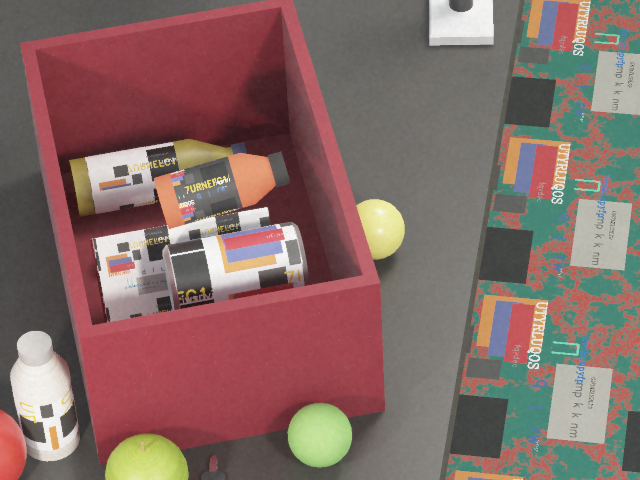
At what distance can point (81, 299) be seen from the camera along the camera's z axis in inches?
92.31

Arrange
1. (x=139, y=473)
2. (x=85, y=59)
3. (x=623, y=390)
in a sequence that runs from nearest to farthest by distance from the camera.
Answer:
(x=139, y=473) → (x=85, y=59) → (x=623, y=390)

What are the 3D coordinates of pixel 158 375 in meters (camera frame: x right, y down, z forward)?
(-0.139, 0.117, 2.368)

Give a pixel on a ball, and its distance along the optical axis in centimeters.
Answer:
(319,435), 238.5 centimeters

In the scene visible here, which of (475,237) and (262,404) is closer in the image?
(262,404)

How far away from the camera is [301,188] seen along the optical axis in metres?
2.659

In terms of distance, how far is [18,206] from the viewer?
2663 mm

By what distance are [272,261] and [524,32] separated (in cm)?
167.6

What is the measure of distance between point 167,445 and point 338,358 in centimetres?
16.8

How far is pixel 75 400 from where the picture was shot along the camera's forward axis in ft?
8.170

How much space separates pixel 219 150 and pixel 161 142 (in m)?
0.076

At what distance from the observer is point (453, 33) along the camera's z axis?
278.5 cm

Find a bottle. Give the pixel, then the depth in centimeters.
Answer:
(136,173), 261.2 centimeters

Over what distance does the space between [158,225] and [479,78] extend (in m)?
0.371

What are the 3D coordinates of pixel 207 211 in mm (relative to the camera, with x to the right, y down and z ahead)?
(-100, -25, 2448)

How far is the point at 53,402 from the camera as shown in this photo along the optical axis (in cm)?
238.8

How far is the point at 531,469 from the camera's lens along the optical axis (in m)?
3.466

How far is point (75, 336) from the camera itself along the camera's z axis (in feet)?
8.157
